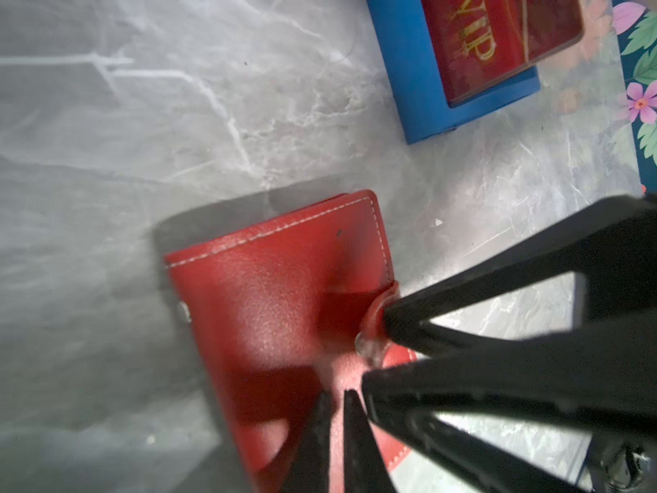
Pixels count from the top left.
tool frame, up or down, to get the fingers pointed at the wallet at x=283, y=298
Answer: Up
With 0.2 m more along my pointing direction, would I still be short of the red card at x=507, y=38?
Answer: No
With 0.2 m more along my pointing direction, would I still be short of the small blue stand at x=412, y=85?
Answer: No
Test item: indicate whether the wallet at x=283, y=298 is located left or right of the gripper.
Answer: Left
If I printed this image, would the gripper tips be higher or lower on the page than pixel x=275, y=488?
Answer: Higher
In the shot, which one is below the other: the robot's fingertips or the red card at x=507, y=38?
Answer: The robot's fingertips
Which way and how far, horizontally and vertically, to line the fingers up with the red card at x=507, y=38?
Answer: Right 0.076 m / up 0.111 m
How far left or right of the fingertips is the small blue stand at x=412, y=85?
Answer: Right 0.037 m
